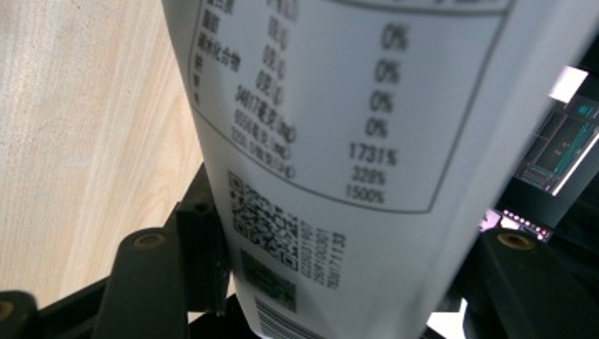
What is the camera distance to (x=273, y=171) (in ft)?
0.201

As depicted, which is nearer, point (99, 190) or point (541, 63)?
point (541, 63)

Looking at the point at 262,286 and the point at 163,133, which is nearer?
the point at 262,286

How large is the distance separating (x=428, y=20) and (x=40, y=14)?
0.172 meters

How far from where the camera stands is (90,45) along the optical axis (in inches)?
6.75

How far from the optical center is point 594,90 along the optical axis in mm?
1197

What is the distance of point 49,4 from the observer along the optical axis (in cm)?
14.7

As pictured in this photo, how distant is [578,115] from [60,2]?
4.924ft

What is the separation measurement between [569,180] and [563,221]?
12.41 inches

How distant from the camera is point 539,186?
136.7cm

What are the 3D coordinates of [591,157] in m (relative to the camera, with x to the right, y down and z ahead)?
(0.961, -0.042, 1.247)

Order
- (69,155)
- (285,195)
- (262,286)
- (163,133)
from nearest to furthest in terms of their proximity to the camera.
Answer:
(285,195)
(262,286)
(69,155)
(163,133)

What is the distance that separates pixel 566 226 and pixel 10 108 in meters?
1.846

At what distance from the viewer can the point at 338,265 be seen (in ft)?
0.224

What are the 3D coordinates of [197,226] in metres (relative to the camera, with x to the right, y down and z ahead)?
(-0.022, 0.013, 0.078)

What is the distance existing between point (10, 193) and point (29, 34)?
0.269 feet

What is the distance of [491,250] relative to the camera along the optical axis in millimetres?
72

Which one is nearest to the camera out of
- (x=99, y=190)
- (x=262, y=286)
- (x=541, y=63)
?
(x=541, y=63)

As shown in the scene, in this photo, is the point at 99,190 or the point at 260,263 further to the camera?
the point at 99,190

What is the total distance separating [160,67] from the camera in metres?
0.214

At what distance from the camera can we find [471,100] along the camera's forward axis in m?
0.045

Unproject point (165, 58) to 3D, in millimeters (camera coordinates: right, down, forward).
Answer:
(-82, -68, 214)

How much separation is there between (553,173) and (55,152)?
1.537 meters
